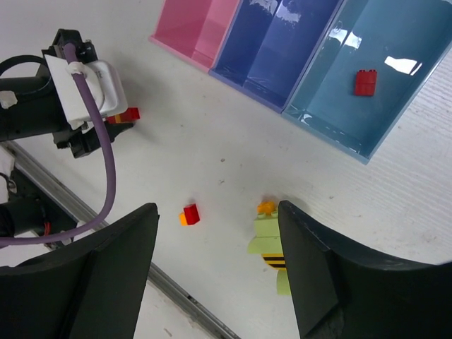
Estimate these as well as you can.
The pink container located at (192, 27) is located twenty-three centimetres from the end effector's fingertips.
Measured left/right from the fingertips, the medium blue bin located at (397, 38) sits fifteen centimetres right.
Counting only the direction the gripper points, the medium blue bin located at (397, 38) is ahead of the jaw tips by fifteen centimetres.
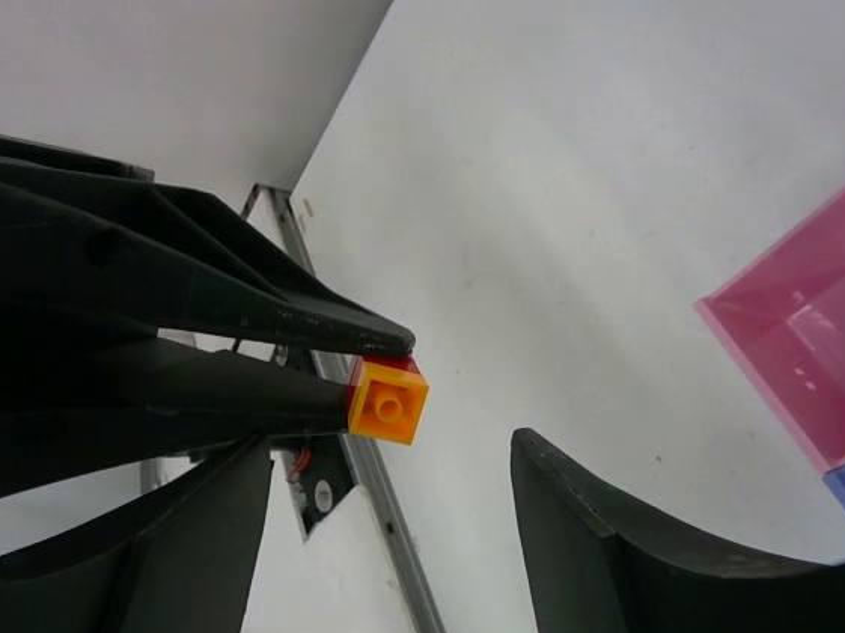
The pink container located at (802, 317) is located twenty-one centimetres from the end effector's fingertips.
